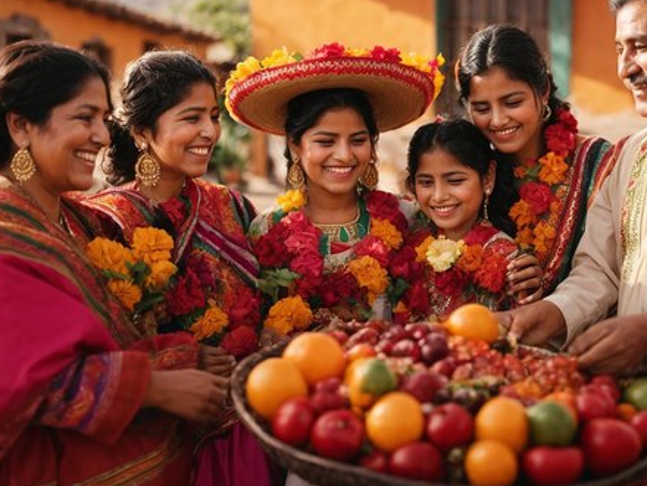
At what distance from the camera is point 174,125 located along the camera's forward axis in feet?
11.6

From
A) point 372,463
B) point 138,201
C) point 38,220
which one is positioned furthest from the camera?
point 138,201

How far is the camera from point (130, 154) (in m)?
3.88

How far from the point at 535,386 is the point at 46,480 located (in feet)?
5.27

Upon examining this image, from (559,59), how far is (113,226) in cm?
764

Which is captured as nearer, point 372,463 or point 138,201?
point 372,463

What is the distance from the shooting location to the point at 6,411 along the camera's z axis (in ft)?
8.22

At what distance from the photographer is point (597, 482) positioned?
6.46 ft

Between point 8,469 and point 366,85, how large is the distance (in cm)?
218

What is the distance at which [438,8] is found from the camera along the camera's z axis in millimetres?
10210

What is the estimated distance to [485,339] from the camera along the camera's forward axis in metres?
2.69

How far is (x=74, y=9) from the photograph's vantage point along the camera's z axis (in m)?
17.8

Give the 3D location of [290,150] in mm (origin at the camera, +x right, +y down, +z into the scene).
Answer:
(-157, -443, 3904)

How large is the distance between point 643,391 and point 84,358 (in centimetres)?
175

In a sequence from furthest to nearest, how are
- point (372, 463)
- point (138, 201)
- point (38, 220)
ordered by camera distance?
point (138, 201)
point (38, 220)
point (372, 463)

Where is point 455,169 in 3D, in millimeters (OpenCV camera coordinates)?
(591, -330, 3611)

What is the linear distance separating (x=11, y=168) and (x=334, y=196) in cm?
143

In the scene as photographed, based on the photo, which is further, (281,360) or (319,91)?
(319,91)

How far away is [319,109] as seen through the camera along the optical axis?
145 inches

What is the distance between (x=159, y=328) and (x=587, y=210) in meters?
1.91

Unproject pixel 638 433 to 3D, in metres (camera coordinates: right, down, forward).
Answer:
(0.86, 0.52, 2.16)

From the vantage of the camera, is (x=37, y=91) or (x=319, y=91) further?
(x=319, y=91)

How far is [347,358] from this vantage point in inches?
100
